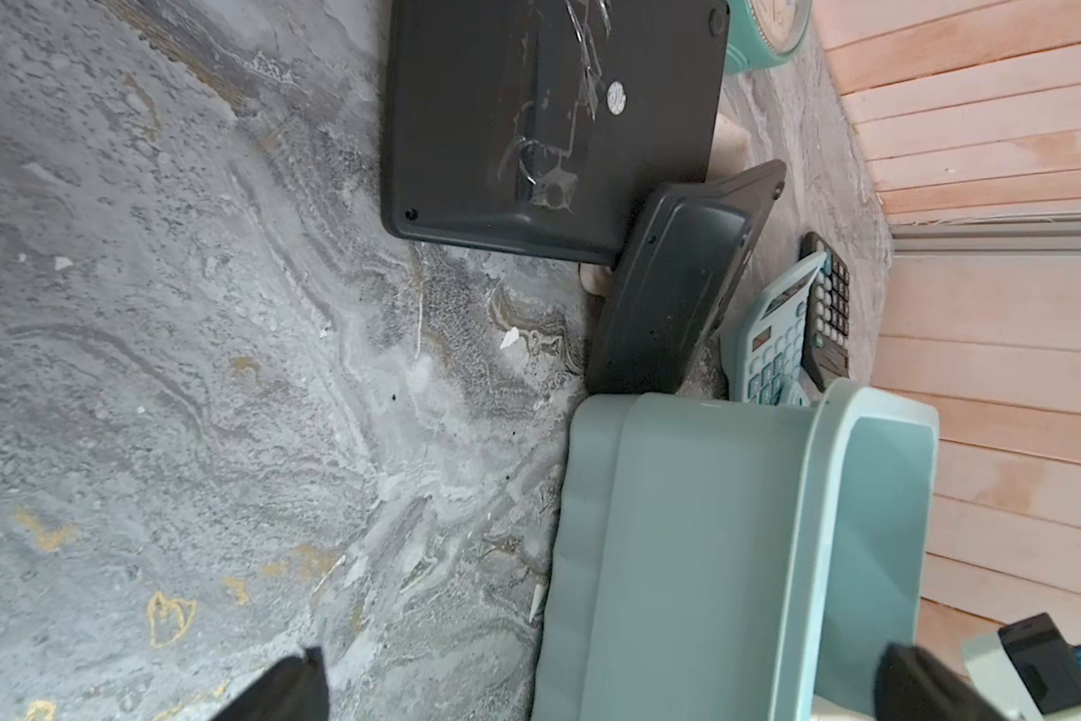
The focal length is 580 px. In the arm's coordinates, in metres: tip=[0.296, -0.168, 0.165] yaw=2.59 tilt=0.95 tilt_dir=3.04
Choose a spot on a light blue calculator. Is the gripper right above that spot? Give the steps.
Light blue calculator: at (763, 345)
Spot straight below the gripper: (238, 479)
Error right in the picture ≈ 0.340 m
Error up in the picture ≈ 0.012 m
Picture right, in the arm's axes = (cos(yaw), sin(yaw)) = (cos(2.59), sin(2.59)) = (-0.852, 0.524)
Picture up, in the arm's axes = (-sin(yaw), cos(yaw)) = (-0.524, -0.852)
Move = error right × picture right + error up × picture up = 0.340 × (-0.852, 0.524) + 0.012 × (-0.524, -0.852) = (-0.296, 0.168) m
Target = tip + move = (0.296, -0.168) + (-0.296, 0.168) = (0.000, 0.000) m
Length of the move = √((-0.296)² + 0.168²) = 0.340 m
Lined up (within 0.02 m)? 0.340 ≥ 0.02, so no
